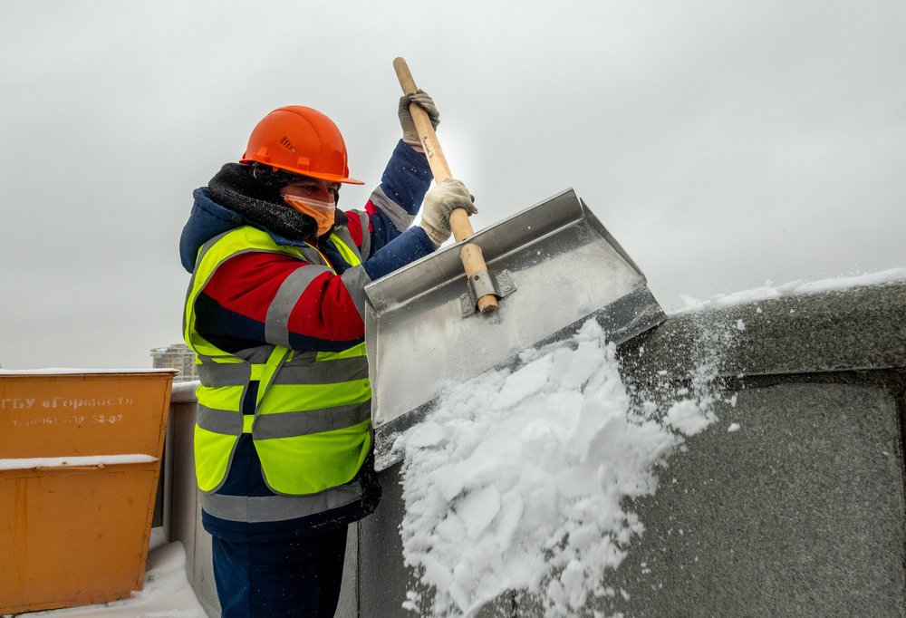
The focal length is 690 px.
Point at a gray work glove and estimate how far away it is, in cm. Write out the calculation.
Position in the image: (444, 207)
Endpoints: (428, 236), (460, 181)
Size in pixels = √((460 - 428)² + (236 - 181)²) = 64 px
Real size ≈ 14.1 cm
Distance from the camera = focal length · real size / size in pixels = 690 · 14.1 / 64 = 152.0 cm
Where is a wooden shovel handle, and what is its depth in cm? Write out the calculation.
Position in the image: (440, 176)
Endpoints: (399, 58), (491, 310)
Size in pixels = √((491 - 399)² + (310 - 58)²) = 268 px
Real size ≈ 68.2 cm
Distance from the camera = focal length · real size / size in pixels = 690 · 68.2 / 268 = 175.6 cm
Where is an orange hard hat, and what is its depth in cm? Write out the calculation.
Position in the image: (300, 144)
Endpoints: (252, 130), (364, 183)
Size in pixels = √((364 - 252)² + (183 - 130)²) = 124 px
Real size ≈ 29.2 cm
Distance from the camera = focal length · real size / size in pixels = 690 · 29.2 / 124 = 162.5 cm
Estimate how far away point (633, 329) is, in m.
1.059
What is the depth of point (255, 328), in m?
1.340
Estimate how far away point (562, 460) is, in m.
0.993
